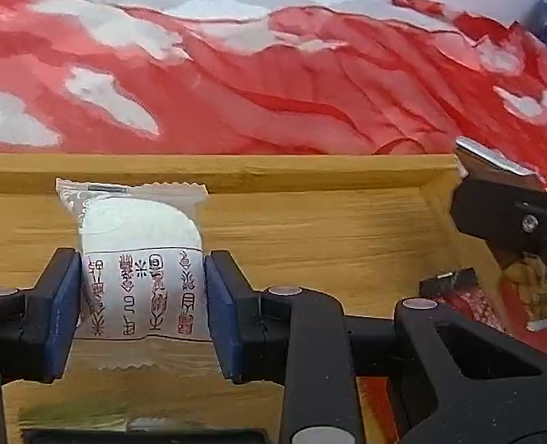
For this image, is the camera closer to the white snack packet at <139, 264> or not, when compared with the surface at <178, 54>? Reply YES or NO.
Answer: YES
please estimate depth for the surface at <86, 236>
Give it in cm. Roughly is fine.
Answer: approx. 15 cm
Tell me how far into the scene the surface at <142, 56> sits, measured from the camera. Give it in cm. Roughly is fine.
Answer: approx. 39 cm
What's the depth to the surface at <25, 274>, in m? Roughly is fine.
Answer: approx. 0.24 m
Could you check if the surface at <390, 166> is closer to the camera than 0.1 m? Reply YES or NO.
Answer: NO
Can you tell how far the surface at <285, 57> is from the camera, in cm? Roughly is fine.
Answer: approx. 43 cm
